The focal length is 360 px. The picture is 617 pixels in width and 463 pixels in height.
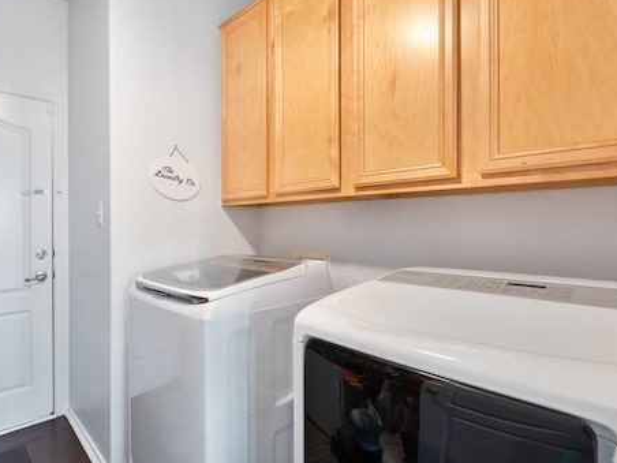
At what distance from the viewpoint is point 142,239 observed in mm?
1708

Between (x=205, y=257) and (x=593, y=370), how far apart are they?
1.69 m

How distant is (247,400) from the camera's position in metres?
1.25

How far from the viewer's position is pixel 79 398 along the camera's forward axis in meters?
2.00

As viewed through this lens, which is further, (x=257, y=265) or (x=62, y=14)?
(x=62, y=14)

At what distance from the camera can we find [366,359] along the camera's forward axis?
775 mm

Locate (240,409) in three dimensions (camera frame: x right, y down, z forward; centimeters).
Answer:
(-24, 61, 123)

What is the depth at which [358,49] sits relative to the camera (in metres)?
1.35

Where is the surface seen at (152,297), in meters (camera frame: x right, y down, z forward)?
(-0.63, 0.26, 1.38)

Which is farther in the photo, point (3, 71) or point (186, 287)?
point (3, 71)

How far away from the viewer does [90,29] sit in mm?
1802

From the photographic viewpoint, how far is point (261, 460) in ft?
4.26

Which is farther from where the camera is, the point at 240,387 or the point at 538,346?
the point at 240,387

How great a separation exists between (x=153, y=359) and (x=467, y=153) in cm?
131

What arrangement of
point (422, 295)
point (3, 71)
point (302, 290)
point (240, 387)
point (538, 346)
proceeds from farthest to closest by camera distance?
point (3, 71), point (302, 290), point (240, 387), point (422, 295), point (538, 346)

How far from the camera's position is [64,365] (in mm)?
2185

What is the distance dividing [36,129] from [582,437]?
2715 mm

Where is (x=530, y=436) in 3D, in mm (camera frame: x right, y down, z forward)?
(330, 310, 597)

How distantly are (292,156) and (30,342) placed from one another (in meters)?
2.00

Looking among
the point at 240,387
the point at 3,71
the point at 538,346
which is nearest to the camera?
the point at 538,346

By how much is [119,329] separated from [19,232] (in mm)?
1022

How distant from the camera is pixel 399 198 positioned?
1597 mm

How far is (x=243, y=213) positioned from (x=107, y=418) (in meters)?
1.28
